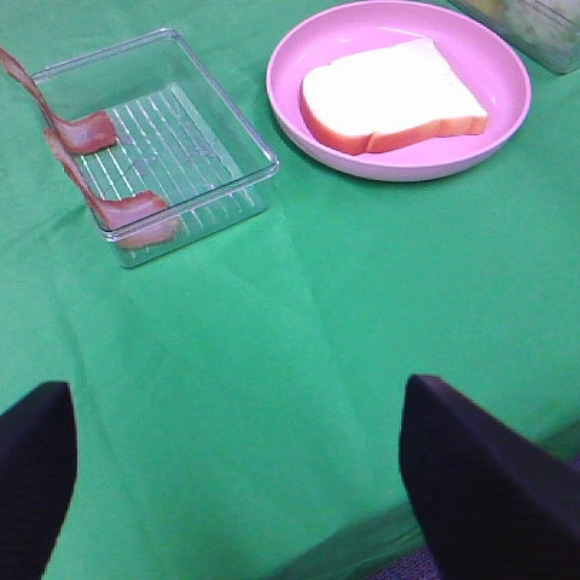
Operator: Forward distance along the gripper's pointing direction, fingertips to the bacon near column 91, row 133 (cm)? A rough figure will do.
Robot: 41 cm
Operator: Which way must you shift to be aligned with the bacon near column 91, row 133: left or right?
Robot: left
